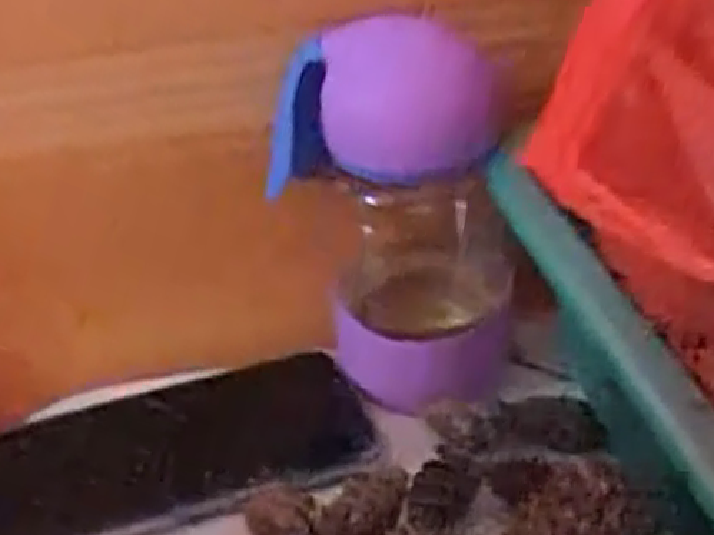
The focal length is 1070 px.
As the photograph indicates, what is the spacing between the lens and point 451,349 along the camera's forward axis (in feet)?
1.480

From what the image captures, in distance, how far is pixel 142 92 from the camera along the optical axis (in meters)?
0.412

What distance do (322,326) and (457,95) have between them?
124mm

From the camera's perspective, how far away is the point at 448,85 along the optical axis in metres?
0.390

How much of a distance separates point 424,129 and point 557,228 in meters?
0.111

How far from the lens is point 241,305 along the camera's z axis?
1.541 ft

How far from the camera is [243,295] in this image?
46.7 cm

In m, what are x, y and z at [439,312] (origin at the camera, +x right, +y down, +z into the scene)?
(0.035, 0.019, 0.446)

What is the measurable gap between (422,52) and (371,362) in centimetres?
14.4

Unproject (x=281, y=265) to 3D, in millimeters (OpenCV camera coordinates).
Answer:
(-32, 0, 455)

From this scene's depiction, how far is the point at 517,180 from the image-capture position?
1.088 ft

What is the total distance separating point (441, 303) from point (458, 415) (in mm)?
53

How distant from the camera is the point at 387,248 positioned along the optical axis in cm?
43.5

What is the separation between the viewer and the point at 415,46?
1.240ft

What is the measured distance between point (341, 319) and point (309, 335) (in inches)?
0.64

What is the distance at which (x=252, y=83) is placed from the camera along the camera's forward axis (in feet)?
1.295

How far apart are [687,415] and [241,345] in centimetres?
26.1

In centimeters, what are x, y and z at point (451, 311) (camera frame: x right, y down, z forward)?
(3.9, 1.8, 44.2)
